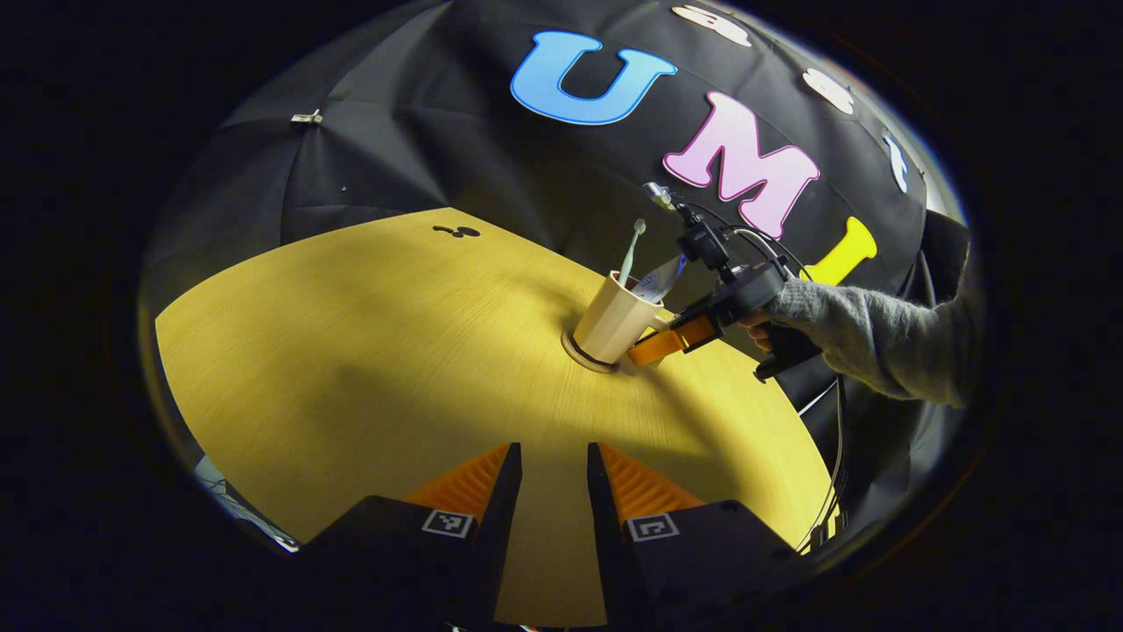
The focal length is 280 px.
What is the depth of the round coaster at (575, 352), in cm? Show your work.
True size ~ 8.0 cm
Edge pixels: (562, 340), (613, 371)
Apparent size = sqrt((613 - 562)**2 + (371 - 340)**2) = 60 px
Depth = focal length * true size / apparent size = 280 * 8.0 / 60 = 37.3 cm
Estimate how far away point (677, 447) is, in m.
0.28
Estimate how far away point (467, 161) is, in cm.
53.0
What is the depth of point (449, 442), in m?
0.18
